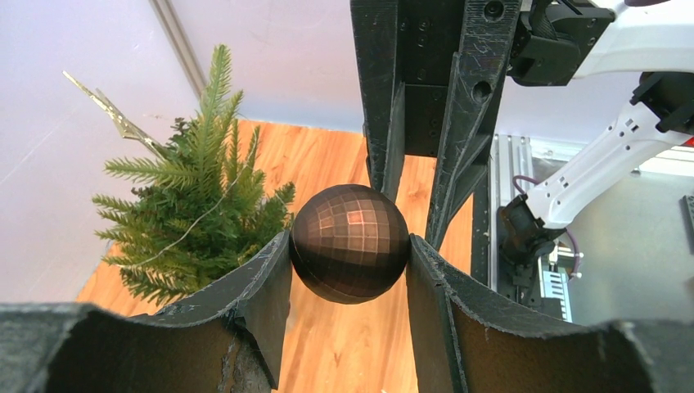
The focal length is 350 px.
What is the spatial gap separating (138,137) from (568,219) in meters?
0.547

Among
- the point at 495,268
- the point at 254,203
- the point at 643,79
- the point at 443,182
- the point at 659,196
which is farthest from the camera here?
the point at 659,196

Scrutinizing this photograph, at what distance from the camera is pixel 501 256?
2.122 ft

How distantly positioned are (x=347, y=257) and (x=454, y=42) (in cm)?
11.6

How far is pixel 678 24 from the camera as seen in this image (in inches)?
11.09

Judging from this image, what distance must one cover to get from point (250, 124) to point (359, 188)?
2.718 feet

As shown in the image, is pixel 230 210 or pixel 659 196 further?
pixel 659 196

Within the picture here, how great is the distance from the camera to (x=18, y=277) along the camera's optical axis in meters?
0.548

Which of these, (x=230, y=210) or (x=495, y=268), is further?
(x=495, y=268)

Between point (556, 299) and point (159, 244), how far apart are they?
0.614m

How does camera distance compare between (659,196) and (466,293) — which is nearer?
(466,293)

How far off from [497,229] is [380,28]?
23.74 inches

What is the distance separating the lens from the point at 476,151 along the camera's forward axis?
0.612 feet

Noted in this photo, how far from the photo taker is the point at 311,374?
1.828 ft

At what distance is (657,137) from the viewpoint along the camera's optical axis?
1.279ft

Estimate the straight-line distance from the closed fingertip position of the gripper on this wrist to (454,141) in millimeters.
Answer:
65

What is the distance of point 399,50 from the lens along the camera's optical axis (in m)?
0.167

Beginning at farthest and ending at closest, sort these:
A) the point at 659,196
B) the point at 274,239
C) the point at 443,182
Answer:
the point at 659,196, the point at 443,182, the point at 274,239

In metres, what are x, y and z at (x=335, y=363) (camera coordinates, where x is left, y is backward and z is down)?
(0.028, -0.564, 0.262)

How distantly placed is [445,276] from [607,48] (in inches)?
11.40

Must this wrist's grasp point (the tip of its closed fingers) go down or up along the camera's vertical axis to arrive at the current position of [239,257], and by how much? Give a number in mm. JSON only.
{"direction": "down", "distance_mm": 36}

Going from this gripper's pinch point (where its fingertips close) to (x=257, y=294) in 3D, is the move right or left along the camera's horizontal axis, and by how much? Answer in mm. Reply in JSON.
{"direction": "left", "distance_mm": 22}

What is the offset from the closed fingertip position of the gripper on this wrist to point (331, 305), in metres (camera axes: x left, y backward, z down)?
(0.036, -0.470, 0.168)

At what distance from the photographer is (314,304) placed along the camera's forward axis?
0.622m

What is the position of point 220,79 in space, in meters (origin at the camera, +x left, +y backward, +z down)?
(0.108, -0.285, -0.097)

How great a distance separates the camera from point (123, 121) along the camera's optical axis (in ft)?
0.870

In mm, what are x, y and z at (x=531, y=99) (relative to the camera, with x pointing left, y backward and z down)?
(-384, -757, -216)
